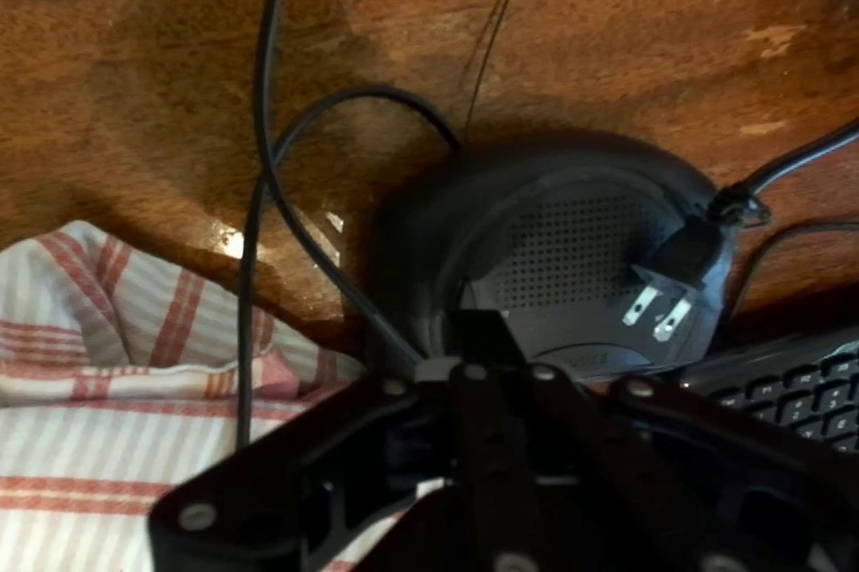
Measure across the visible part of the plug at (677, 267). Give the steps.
True size ≈ 4.2 cm
Edge pixels: (633, 325), (712, 222)
Apparent size = √((712 - 633)² + (325 - 222)²) = 130 px
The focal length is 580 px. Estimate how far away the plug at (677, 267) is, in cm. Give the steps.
Depth = focal length · true size / apparent size = 580 · 4.2 / 130 = 18.7 cm
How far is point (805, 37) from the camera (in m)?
0.23
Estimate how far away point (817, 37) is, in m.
0.23
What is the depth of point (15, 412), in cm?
14.9
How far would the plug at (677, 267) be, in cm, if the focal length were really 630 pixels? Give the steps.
Depth = focal length · true size / apparent size = 630 · 4.2 / 130 = 20.4 cm
